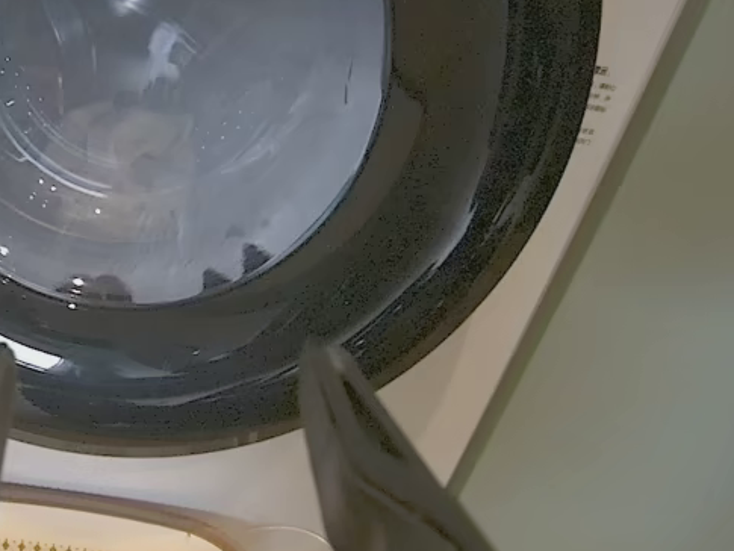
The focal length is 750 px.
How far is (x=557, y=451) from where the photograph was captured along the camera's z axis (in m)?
0.612

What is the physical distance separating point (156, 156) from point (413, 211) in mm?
155

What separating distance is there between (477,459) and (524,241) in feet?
0.728

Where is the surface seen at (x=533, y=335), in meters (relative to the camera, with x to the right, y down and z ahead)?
(0.107, 0.040, 0.546)

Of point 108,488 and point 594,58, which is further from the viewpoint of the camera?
point 108,488

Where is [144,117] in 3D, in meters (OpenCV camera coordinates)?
(-0.130, -0.095, 0.427)

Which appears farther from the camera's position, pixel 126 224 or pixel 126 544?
pixel 126 544

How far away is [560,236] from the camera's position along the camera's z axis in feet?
1.669

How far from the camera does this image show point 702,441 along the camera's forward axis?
2.096ft

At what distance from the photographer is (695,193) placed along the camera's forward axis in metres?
0.517

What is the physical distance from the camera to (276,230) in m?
0.452

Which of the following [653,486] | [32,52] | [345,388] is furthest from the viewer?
[653,486]

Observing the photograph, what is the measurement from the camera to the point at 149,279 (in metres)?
0.459

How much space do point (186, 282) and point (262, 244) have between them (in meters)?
0.054

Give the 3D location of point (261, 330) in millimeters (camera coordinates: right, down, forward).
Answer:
(-64, 35, 460)

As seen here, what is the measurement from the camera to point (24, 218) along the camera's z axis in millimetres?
437

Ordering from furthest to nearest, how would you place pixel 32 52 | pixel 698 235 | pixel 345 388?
pixel 698 235 > pixel 32 52 > pixel 345 388

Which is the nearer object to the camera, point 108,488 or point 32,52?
point 32,52

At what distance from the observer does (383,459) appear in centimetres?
8.1

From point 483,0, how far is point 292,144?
0.126 meters

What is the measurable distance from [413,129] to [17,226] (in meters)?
0.249

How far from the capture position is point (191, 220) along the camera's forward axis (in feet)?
1.488

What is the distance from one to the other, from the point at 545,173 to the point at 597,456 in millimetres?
283
